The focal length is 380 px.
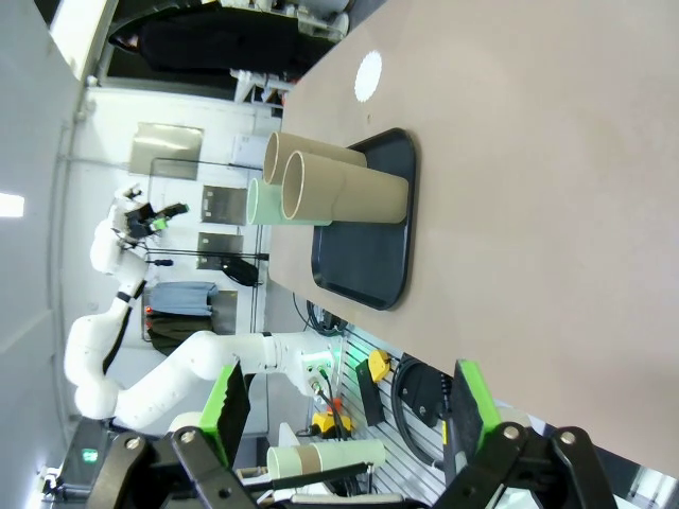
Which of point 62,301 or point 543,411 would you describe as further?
point 62,301

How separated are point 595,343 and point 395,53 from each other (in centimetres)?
52.0

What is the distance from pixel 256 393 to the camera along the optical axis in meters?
4.633

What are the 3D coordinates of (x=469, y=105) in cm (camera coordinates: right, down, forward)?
(15.0, -18.7, 40.9)

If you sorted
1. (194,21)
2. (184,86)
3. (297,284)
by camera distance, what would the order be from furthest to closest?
(184,86) → (194,21) → (297,284)

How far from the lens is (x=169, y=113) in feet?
12.741

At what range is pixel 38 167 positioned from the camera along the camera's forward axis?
2.702 m

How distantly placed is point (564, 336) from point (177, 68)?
266.1cm

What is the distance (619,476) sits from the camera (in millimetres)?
310

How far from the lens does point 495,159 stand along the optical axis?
372 mm

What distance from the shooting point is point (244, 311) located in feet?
14.523

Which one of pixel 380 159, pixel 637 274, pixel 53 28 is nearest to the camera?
pixel 637 274

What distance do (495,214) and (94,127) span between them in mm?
4645

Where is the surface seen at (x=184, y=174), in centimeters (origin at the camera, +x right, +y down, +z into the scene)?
(-177.5, -100.7, 398.8)

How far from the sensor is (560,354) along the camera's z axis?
0.292 m

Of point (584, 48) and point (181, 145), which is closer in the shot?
point (584, 48)

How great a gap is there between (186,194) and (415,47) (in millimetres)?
4013

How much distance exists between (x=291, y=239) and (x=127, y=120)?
154.32 inches

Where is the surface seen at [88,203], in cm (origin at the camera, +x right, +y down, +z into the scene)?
(-286.0, -68.9, 364.0)

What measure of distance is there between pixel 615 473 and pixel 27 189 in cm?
392.7

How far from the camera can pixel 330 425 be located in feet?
2.991

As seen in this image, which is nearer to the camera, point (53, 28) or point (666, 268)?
point (666, 268)

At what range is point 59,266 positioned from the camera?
3516mm
